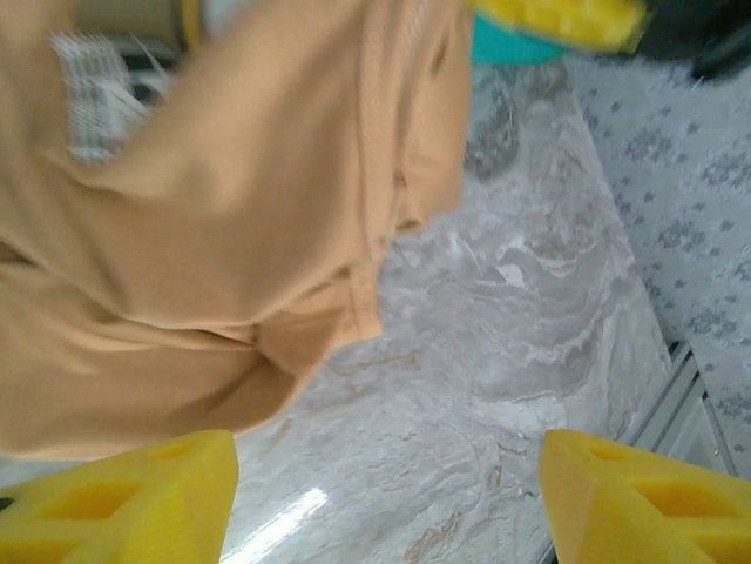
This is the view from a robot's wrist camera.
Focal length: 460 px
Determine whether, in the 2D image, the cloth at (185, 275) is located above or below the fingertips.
above
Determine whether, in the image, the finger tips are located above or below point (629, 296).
below
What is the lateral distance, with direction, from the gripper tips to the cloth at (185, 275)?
83 millimeters to the left
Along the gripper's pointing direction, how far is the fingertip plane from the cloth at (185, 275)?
103 millimeters
